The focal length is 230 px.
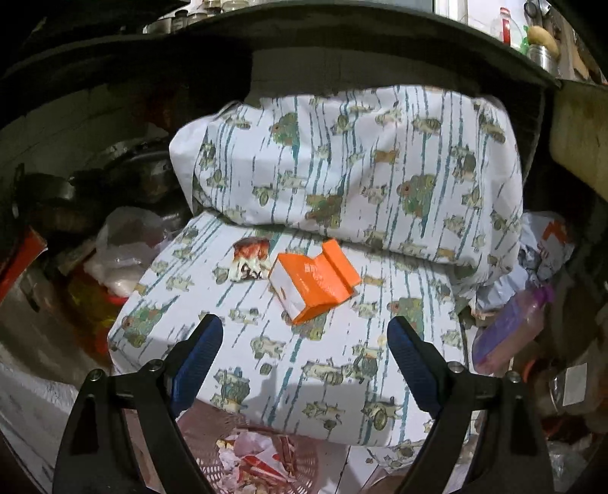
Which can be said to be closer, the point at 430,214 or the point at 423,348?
the point at 423,348

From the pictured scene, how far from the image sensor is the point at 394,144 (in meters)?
0.296

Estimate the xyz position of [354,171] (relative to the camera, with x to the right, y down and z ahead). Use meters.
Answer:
(0.078, -0.123, 0.332)

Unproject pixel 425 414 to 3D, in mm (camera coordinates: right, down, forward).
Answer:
(152, 199, 208)

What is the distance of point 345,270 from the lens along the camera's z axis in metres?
0.335

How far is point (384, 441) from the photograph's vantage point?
0.613ft

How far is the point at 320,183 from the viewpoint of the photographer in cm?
39.9

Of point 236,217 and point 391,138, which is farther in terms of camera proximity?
point 236,217

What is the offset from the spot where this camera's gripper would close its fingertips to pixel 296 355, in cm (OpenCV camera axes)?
(-1.0, 9.2, 14.8)

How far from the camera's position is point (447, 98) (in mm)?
246

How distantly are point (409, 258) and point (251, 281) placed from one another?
310mm

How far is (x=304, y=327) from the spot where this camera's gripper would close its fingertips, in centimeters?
19.4

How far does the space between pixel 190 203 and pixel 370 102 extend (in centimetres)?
44.2

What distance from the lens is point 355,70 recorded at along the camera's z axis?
1.650ft

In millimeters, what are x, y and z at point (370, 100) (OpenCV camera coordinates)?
(116, -263, 328)

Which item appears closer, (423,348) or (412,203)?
(423,348)

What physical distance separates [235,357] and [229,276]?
14.0cm

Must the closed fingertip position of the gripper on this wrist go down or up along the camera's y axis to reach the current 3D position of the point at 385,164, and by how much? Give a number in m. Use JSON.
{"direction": "up", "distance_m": 0.171}

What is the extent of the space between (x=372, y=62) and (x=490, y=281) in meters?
0.644

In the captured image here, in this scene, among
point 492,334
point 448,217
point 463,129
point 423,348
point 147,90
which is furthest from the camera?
point 147,90

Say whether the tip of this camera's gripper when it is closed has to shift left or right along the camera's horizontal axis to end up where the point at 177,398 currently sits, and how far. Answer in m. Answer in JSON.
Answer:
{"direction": "left", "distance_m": 0.044}

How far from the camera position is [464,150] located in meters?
0.271

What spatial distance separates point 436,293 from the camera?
37.0 centimetres

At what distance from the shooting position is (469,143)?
26.3 cm

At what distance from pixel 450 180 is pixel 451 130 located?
8.1 cm

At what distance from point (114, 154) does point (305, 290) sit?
657 millimetres

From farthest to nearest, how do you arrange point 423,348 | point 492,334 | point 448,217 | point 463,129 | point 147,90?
1. point 147,90
2. point 492,334
3. point 448,217
4. point 463,129
5. point 423,348
